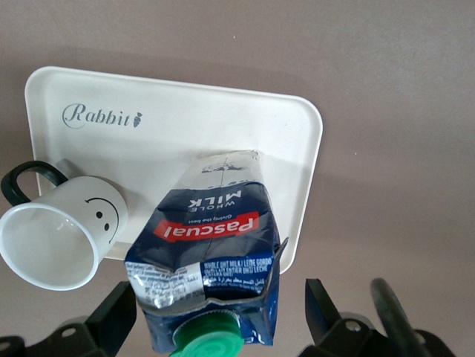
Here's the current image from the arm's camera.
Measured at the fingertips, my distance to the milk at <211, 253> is 4.7 centimeters.
